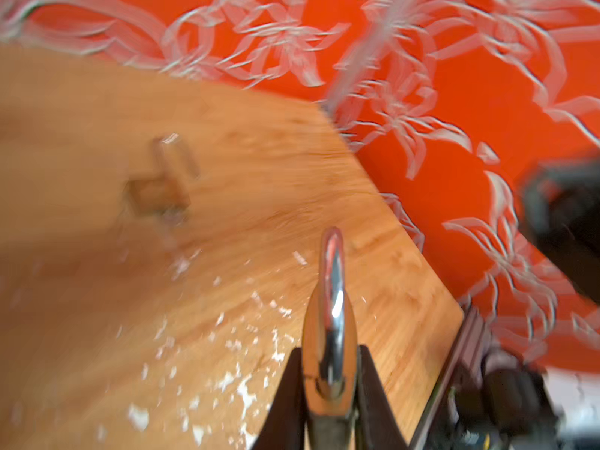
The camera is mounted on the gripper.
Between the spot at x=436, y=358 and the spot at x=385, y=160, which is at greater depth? The spot at x=385, y=160.
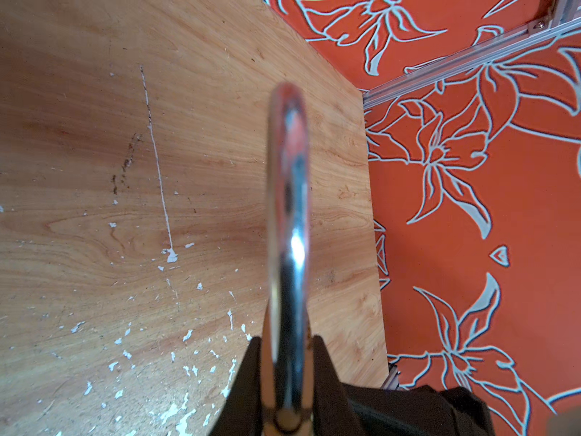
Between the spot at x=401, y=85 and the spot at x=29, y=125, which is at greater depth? The spot at x=401, y=85.
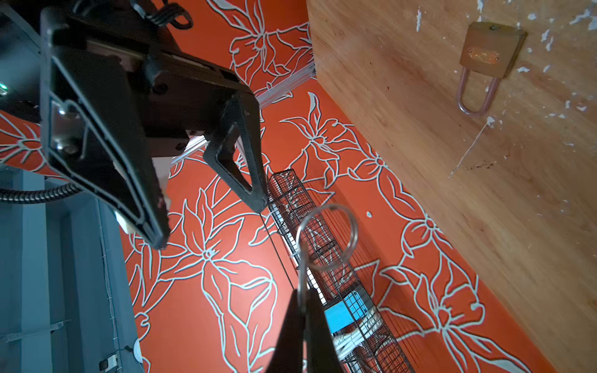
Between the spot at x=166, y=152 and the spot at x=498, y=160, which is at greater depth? The spot at x=498, y=160.
